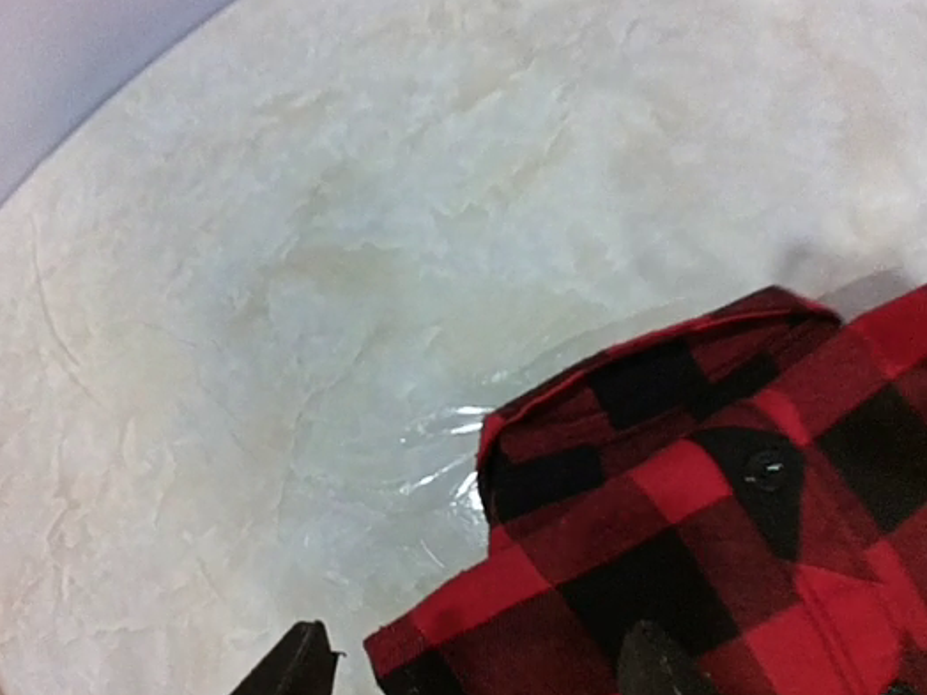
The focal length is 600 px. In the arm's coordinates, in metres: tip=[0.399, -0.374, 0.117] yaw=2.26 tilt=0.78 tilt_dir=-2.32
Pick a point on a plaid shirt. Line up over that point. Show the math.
Plaid shirt: pixel (763, 478)
Spot straight below the gripper: (504, 615)
Error right in the image ≈ 0.075 m
Error up in the image ≈ 0.034 m
Image right, in the arm's axes = (cos(yaw), sin(yaw)) = (cos(2.26), sin(2.26)) = (-0.636, 0.772)
Image up, in the arm's axes = (-sin(yaw), cos(yaw)) = (-0.772, -0.636)
Move = error right * image right + error up * image up = 0.075 * (-0.636, 0.772) + 0.034 * (-0.772, -0.636) = (-0.074, 0.036) m
Target = tip + move = (0.399, -0.374) + (-0.074, 0.036) = (0.325, -0.338) m
Distance to move = sqrt((-0.074)^2 + 0.036^2) = 0.082 m
Lined up before the move (within 0.02 m)? 0.082 >= 0.02, so no
